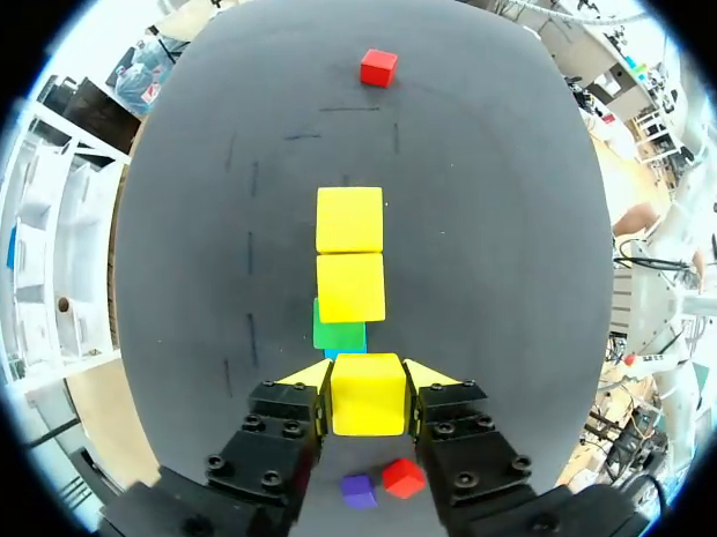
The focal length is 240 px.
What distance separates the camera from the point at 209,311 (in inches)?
7.61

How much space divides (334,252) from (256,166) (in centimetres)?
15.1

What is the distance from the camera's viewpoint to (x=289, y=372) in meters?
0.193

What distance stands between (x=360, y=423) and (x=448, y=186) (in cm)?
19.8

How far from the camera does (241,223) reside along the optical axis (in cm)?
19.7

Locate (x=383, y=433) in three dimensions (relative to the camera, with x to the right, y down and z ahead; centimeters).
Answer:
(1.0, 7.3, 8.9)

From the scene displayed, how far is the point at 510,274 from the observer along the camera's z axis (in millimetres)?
201

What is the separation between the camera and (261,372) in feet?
0.632

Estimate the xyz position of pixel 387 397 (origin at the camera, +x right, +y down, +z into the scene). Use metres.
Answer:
(0.012, 0.052, 0.088)

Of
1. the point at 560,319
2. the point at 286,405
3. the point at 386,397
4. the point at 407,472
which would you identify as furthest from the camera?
the point at 560,319

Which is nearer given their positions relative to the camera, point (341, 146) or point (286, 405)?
point (286, 405)

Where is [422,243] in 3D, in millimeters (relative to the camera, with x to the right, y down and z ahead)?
(54, -22, 200)

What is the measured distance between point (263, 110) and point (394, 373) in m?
0.263

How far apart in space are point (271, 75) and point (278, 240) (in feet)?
0.671

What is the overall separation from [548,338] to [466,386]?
0.218 metres

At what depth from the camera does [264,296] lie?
195 millimetres

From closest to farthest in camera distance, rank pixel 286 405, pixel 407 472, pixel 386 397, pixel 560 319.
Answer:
pixel 286 405 → pixel 386 397 → pixel 407 472 → pixel 560 319

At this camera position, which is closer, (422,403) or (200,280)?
(422,403)

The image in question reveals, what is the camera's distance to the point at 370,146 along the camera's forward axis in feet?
0.663

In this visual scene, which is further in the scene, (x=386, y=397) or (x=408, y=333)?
(x=408, y=333)

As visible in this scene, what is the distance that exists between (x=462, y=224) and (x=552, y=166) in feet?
0.547

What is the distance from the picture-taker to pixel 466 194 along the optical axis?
20.2cm

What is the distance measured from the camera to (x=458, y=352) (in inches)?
7.76
